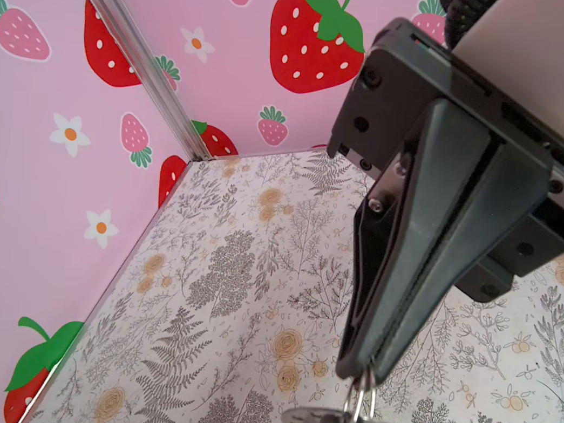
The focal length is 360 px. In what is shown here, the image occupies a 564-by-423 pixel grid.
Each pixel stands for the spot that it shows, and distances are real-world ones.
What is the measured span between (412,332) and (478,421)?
1.056 ft

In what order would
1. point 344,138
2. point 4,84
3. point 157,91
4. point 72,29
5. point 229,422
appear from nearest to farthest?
point 344,138
point 229,422
point 4,84
point 72,29
point 157,91

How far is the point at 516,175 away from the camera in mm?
102

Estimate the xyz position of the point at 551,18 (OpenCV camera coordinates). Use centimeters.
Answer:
(7.4, -5.0, 9.0)

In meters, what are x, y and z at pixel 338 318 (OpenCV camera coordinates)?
(0.075, 0.129, 0.456)

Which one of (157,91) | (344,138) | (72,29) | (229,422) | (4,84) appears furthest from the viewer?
(157,91)

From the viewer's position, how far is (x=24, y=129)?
1.966 ft

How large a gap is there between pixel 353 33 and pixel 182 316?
498 millimetres

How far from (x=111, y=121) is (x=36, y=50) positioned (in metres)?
0.14

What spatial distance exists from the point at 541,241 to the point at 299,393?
13.74 inches

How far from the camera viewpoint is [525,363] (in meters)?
0.33

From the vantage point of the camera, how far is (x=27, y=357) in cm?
57.9

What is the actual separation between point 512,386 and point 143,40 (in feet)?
2.61

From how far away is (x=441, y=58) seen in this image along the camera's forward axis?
0.12m

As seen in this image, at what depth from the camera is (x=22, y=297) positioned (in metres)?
0.58

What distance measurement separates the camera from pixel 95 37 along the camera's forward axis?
2.319 feet

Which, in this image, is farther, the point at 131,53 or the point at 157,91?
the point at 157,91

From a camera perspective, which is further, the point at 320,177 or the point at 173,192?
the point at 173,192

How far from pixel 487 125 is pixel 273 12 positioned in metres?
0.60

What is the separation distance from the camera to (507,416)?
1.024ft

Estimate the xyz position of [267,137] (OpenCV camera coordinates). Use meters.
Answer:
(-0.024, -0.149, 0.822)

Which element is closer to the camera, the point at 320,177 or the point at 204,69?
the point at 320,177

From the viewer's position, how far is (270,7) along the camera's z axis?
0.62m
